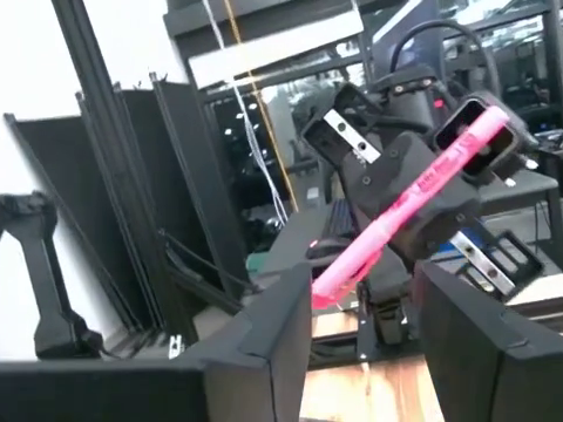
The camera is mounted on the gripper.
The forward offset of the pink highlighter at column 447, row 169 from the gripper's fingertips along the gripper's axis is 11.9 centimetres.
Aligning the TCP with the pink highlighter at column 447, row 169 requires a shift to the right.
